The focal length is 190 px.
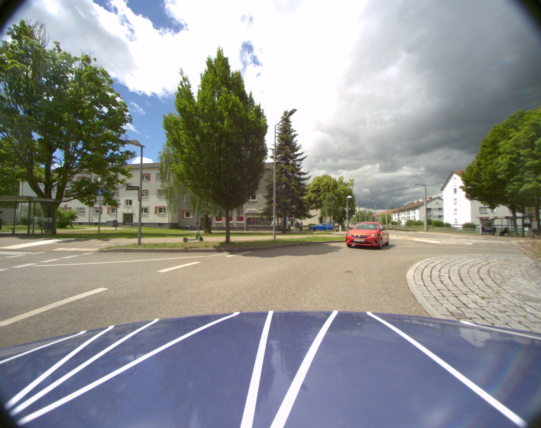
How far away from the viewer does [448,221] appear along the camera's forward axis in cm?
5093

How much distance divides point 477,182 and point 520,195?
5128 mm

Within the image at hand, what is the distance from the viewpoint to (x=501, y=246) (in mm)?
12379

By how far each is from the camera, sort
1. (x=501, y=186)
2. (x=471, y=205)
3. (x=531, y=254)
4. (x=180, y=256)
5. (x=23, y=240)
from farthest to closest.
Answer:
(x=471, y=205) > (x=501, y=186) > (x=23, y=240) > (x=180, y=256) > (x=531, y=254)

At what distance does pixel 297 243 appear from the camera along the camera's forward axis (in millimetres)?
11287

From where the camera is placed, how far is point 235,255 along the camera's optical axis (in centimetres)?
874

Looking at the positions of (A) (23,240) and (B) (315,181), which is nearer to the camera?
(A) (23,240)

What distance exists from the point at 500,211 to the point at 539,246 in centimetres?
5928

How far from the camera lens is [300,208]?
76.3ft

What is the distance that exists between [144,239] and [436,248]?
56.9 ft

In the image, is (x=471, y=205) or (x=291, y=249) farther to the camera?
(x=471, y=205)

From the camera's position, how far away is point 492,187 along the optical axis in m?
22.6

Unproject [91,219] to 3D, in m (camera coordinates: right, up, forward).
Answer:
(-31.65, -0.99, 33.89)

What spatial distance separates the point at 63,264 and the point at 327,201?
4047 cm

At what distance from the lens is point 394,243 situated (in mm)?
13451

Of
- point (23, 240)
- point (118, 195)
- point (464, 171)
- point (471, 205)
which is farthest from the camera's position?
point (471, 205)

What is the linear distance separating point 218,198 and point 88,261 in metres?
5.62

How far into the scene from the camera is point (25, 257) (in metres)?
7.65

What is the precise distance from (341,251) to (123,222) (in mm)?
37145

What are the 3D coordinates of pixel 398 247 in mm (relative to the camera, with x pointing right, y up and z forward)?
(6951, -1829, 10292)

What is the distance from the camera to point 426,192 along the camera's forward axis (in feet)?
122

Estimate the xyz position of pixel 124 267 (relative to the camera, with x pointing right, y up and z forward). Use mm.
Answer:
(-4934, -1796, 6457)

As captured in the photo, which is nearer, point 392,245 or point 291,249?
point 291,249
